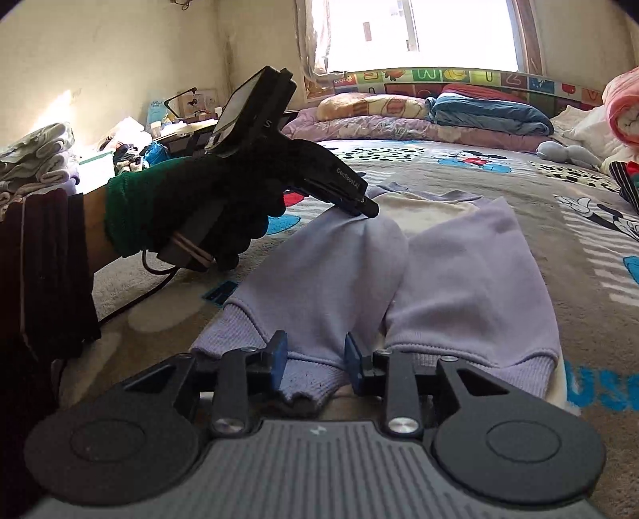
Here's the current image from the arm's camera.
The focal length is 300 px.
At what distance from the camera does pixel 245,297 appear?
16.2 cm

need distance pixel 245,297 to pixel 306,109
184.5 cm

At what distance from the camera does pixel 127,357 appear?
17.5 cm

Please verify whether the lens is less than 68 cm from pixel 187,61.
nope

